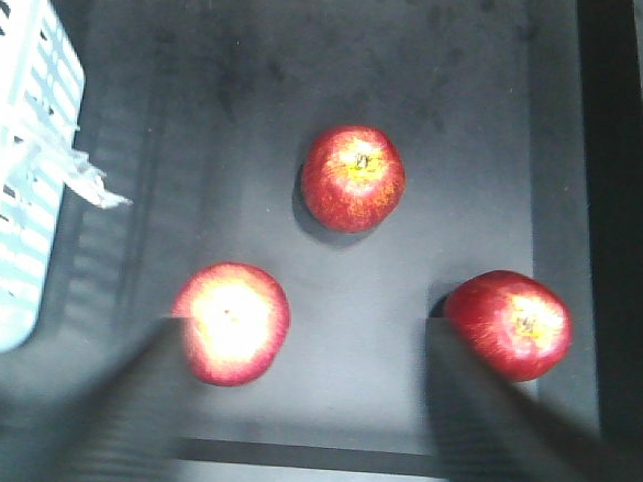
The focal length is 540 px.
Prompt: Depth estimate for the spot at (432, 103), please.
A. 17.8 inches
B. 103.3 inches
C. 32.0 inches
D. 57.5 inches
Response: A. 17.8 inches

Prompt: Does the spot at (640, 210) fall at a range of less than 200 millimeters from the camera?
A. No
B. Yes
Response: A. No

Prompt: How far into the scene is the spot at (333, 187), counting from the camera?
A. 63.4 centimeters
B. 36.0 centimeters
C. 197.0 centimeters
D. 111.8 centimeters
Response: B. 36.0 centimeters

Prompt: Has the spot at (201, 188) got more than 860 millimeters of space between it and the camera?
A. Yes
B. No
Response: B. No

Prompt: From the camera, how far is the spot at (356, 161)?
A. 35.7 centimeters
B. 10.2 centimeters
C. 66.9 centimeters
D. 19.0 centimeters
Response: A. 35.7 centimeters

